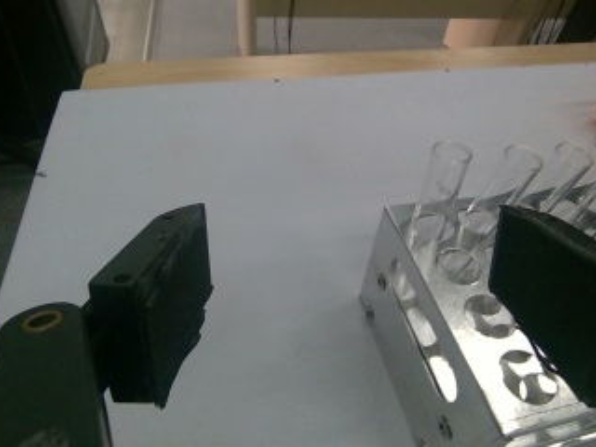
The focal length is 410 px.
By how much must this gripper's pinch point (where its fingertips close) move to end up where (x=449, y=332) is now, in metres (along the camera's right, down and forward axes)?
(0.042, 0.037, 0.032)

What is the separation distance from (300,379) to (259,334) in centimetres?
3.2

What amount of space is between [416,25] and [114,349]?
276.3 centimetres

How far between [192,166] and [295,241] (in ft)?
0.35

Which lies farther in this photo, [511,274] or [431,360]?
[431,360]

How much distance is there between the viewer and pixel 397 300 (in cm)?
18.4

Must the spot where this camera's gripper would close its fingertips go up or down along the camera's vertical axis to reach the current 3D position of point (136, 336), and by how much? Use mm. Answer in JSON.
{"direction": "down", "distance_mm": 17}

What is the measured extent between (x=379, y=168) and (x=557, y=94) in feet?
0.88

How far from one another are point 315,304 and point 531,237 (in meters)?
0.16

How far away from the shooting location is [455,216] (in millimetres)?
183

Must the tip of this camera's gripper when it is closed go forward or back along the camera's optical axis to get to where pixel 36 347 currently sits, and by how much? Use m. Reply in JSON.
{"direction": "back", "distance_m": 0.053}

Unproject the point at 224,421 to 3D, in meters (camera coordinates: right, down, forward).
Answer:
(-0.033, 0.091, 0.185)

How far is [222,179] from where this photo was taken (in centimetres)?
30.4

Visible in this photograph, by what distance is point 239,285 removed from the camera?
23.9cm

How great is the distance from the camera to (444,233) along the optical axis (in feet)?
0.57

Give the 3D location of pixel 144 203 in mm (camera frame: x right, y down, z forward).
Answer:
(-105, -13, 281)

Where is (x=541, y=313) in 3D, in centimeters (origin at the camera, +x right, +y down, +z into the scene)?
(5.1, 1.9, 8.3)

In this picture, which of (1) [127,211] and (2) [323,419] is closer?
(2) [323,419]

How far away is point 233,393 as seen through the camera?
0.20 m

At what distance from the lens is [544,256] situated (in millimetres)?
82

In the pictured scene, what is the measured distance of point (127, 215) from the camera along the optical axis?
0.897 feet

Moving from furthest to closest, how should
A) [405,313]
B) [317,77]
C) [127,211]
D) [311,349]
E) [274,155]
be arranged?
[317,77] → [274,155] → [127,211] → [311,349] → [405,313]

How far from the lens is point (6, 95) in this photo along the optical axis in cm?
124.2

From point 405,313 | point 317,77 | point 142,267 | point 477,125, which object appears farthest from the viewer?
point 317,77

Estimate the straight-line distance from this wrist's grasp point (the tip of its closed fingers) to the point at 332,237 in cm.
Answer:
15.9

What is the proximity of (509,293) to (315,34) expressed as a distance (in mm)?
2412

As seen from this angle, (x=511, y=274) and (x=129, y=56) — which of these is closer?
(x=511, y=274)
